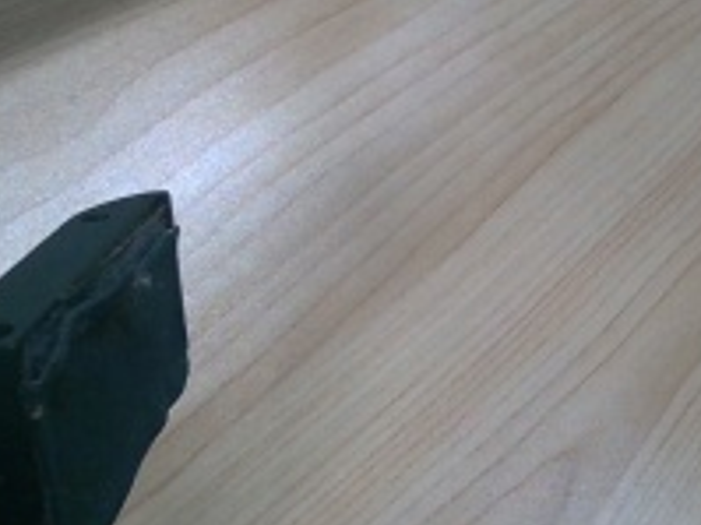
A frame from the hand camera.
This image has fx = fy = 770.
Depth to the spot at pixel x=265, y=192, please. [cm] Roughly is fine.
17 centimetres

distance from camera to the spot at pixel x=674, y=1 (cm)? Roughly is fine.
24 centimetres

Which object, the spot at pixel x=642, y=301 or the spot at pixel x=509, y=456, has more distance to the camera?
The spot at pixel x=642, y=301

